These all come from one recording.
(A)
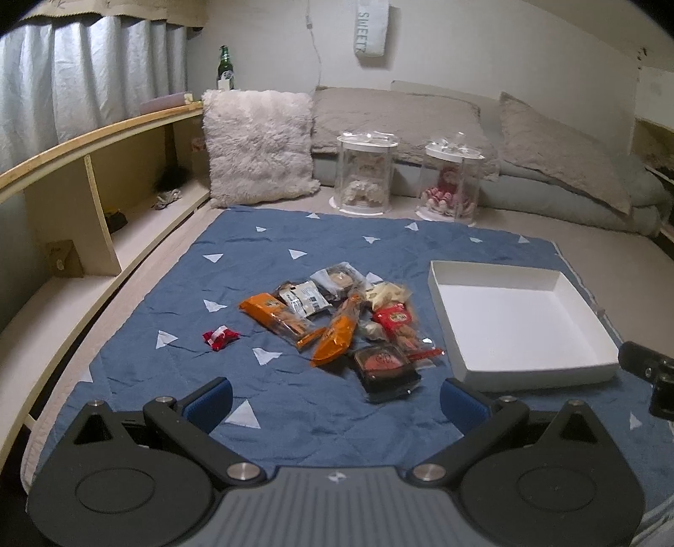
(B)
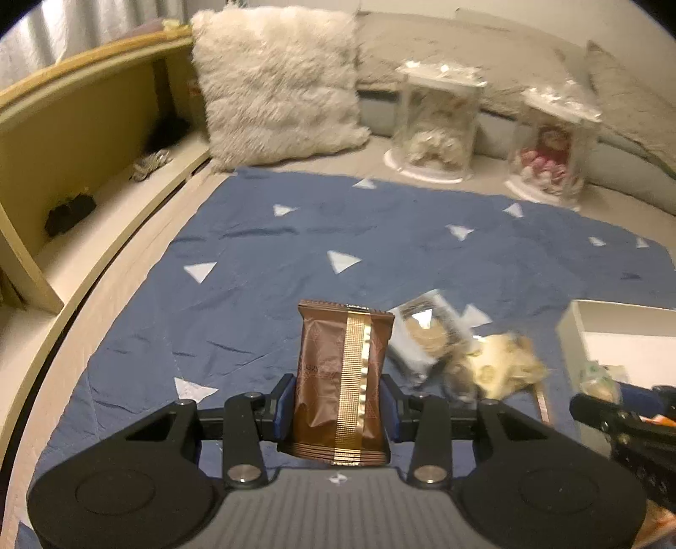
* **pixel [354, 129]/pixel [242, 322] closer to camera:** pixel [242, 322]
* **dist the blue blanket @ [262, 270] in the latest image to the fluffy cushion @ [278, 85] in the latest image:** 390 millimeters
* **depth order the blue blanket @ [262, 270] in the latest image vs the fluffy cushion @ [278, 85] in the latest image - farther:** the fluffy cushion
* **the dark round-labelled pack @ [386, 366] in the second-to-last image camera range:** 401 millimeters
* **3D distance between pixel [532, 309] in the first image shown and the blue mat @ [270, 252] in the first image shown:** 563 millimeters
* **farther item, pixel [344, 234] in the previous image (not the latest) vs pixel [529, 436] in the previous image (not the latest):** pixel [344, 234] in the previous image (not the latest)
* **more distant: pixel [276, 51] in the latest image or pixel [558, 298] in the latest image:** pixel [276, 51] in the latest image
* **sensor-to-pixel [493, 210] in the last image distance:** 468 millimeters
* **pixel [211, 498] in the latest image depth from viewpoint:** 50 millimeters
